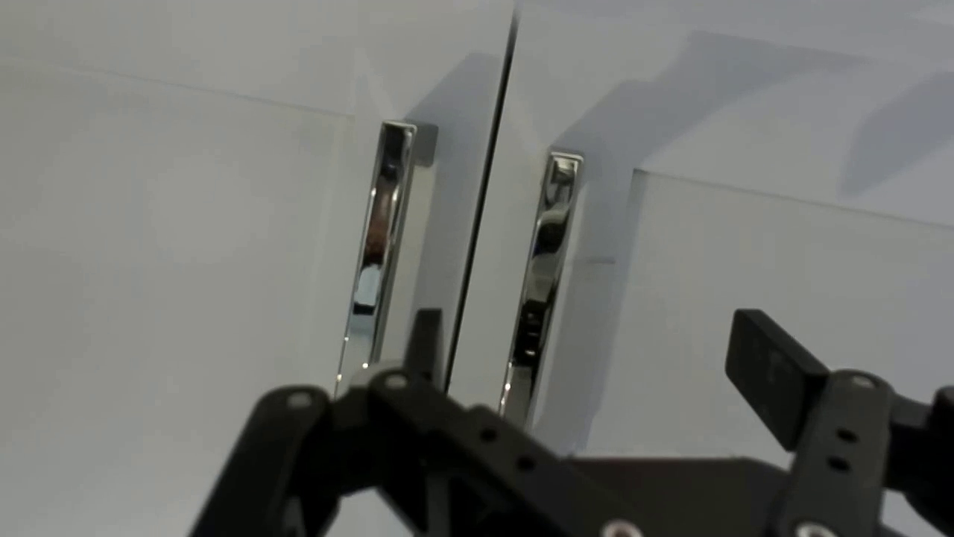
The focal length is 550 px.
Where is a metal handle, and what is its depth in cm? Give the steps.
Location: (408, 139)
Endpoints: (367, 367), (410, 122)
Size in pixels = √((410 − 367)² + (367 − 122)²) = 249 px
True size ≈ 9.0 cm
Distance from the camera = focal length × true size ÷ size in pixels = 550 × 9.0 ÷ 249 = 19.9 cm
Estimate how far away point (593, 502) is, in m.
0.075
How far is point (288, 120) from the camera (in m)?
0.235
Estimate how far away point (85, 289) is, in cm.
24.9
